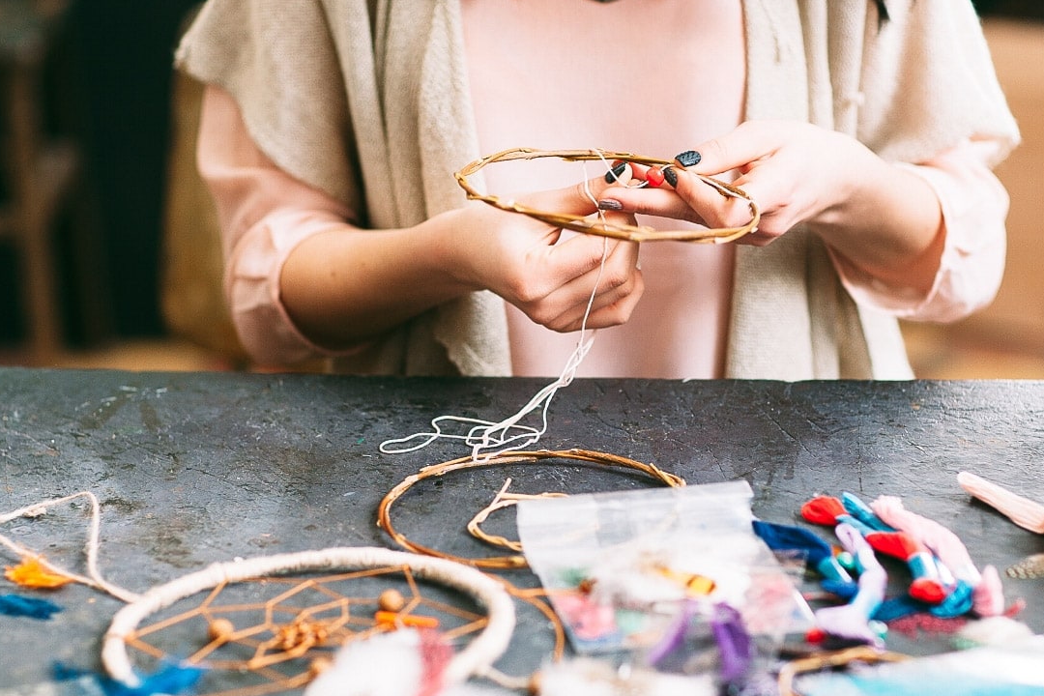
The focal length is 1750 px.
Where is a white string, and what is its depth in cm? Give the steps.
Position in the image: (540, 401)
Edges: (468, 446), (607, 162)
Size in the image = sqrt((607 - 468)**2 + (446 - 162)**2) = 316 px
True size ~ 17.6 cm
Depth = focal length * true size / size in the image = 1750 * 17.6 / 316 = 97.5 cm
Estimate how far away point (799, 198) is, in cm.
100.6
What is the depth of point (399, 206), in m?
1.20
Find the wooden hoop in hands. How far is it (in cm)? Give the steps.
Position in the image: (602, 224)
Edges: (454, 173), (756, 224)
Size in the image = sqrt((756 - 454)**2 + (224 - 173)**2) = 306 px
True size ~ 15.7 cm
Depth = focal length * true size / size in the image = 1750 * 15.7 / 306 = 89.8 cm
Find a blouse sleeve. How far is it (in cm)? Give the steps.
Position in the image: (258, 230)
Edges: (221, 89), (288, 362)
Size in the image = sqrt((288 - 221)**2 + (362 - 89)**2) = 281 px
True size ~ 19.4 cm
Depth = focal length * true size / size in the image = 1750 * 19.4 / 281 = 120.8 cm
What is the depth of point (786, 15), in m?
1.14
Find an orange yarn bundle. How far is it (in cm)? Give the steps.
Position in the image: (36, 574)
Edges: (5, 568), (72, 581)
Size in the image = sqrt((72 - 5)**2 + (581 - 568)**2) = 68 px
True size ~ 3.3 cm
Depth = focal length * true size / size in the image = 1750 * 3.3 / 68 = 84.9 cm
